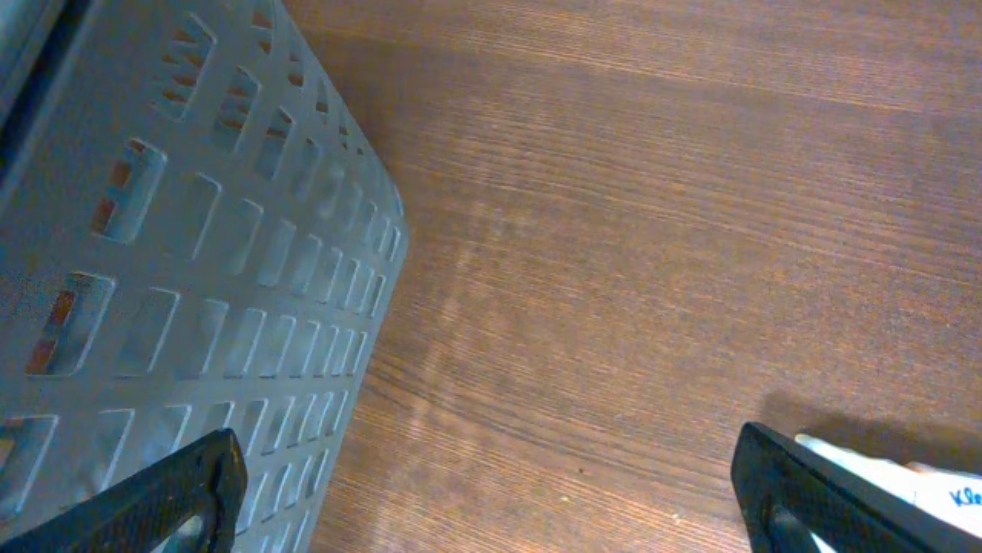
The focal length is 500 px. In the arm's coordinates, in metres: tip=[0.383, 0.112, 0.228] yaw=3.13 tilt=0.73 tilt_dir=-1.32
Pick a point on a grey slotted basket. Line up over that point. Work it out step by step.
Grey slotted basket: at (206, 235)
Going straight down, the gripper lands at: (572, 420)
Offset right in the picture: about -0.102 m
Offset up in the picture: about 0.060 m
Picture right, in the arm's axes = (cos(yaw), sin(yaw)) = (cos(3.13), sin(3.13)) = (-1.000, 0.012)
Picture up, in the arm's axes = (-sin(yaw), cos(yaw)) = (-0.012, -1.000)
Move = offset right * picture right + offset up * picture up = -0.102 * (-1.000, 0.012) + 0.060 * (-0.012, -1.000) = (0.101, -0.061) m
New position = tip + move = (0.383, 0.112) + (0.101, -0.061) = (0.484, 0.051) m
Length of the move = sqrt(0.101^2 + (-0.061)^2) = 0.118 m
Already lined up (within 0.02 m)? 0.118 >= 0.02, so no
